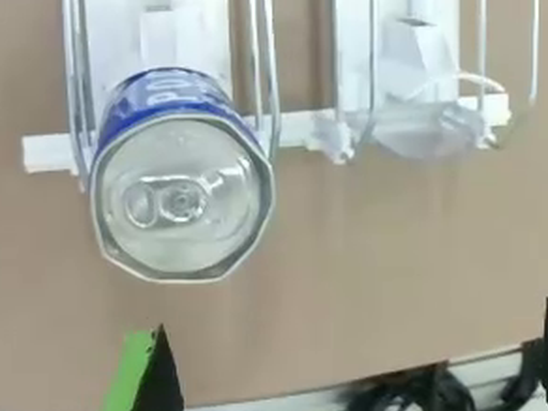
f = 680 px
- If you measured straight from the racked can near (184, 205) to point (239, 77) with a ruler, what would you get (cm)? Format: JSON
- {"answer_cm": 14.2}
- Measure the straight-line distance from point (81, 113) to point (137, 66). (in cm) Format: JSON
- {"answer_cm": 3.6}
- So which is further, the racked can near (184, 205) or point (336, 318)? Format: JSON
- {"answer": "point (336, 318)"}
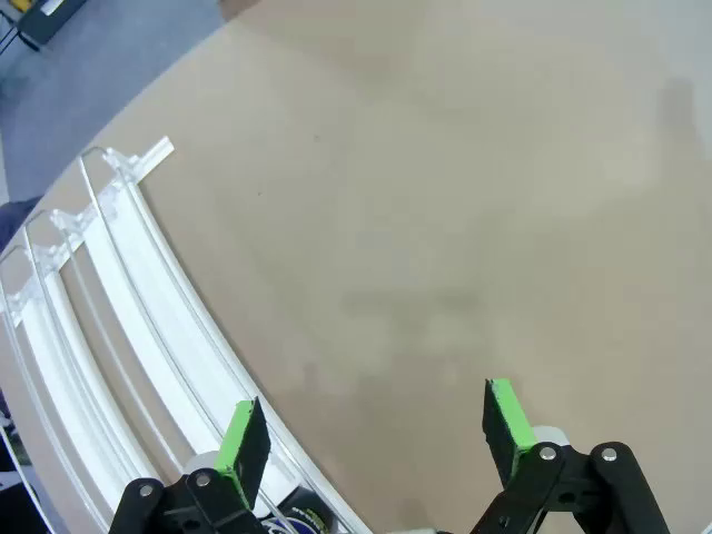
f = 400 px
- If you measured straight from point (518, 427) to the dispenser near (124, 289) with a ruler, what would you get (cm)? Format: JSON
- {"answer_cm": 28.4}
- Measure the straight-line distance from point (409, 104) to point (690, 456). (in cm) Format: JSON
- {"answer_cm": 32.9}
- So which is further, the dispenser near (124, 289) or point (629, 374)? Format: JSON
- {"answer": "dispenser near (124, 289)"}
